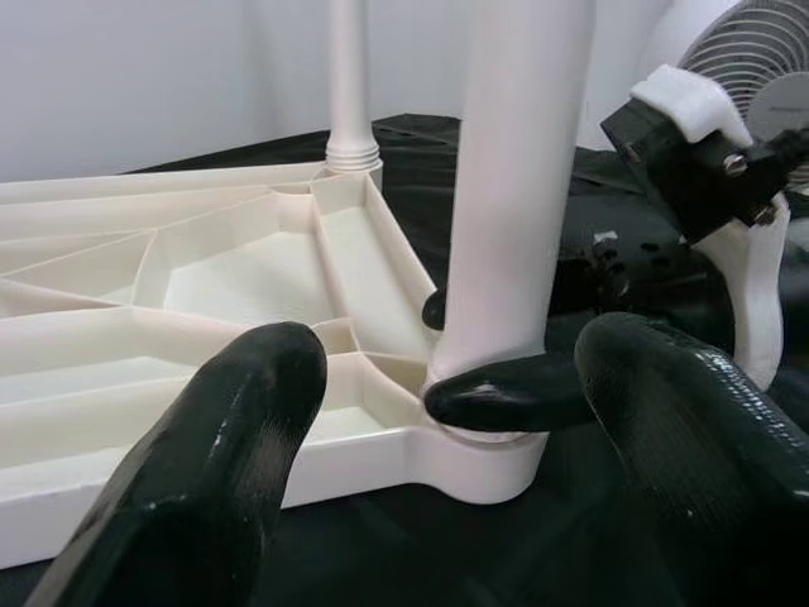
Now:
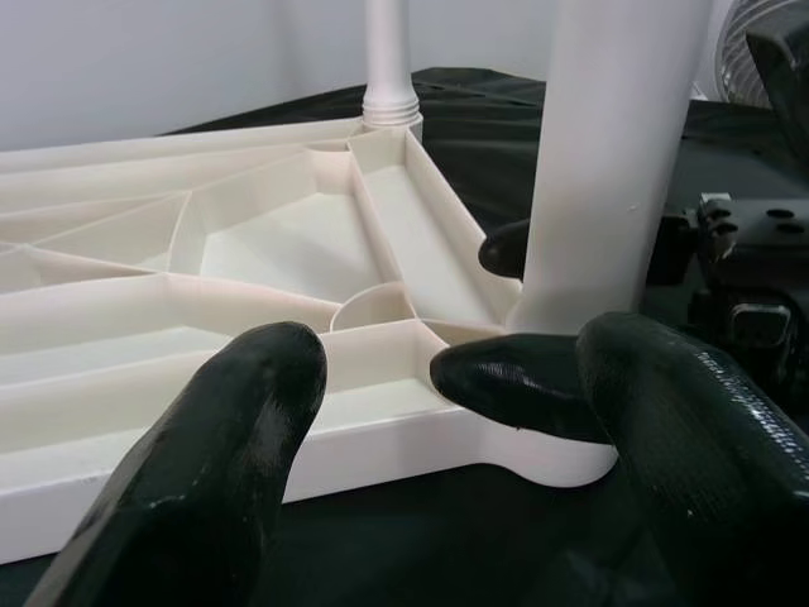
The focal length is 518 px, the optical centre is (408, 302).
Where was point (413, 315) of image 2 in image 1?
[357, 348]
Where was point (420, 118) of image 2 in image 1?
[380, 164]
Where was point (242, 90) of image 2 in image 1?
[217, 131]
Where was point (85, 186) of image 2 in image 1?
[57, 220]
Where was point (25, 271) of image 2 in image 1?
out of view
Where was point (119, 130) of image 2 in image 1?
[94, 166]
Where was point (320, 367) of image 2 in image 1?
on the gripper
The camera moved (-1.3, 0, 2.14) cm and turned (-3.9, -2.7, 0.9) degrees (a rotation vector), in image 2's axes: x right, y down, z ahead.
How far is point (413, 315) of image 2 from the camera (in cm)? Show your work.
Match in image 1: (357, 348)
Lens distortion: small
Without the rotation = (357, 348) rotated by (3.9, 2.7, -0.9) degrees = (382, 313)
Parallax in x = 382 - 413 = -31 px
Pixels from centre = 382 - 408 = -26 px
Depth = (focal length × move right - pixels from centre × move ahead) / parallax = (518 × (-1.3) - (-26) × 2.14) / (-31) = (-673.4 - (-55.64)) / (-31) = -617.76 / (-31) = 19.9 cm
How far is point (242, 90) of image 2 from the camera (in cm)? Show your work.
Match in image 1: (217, 131)
Lens distortion: small
Without the rotation = (217, 131) rotated by (3.9, 2.7, -0.9) degrees = (237, 97)
Parallax in y = 97 - 90 = 7 px, too small to triangulate
Depth by eye ≈ 58.1 cm
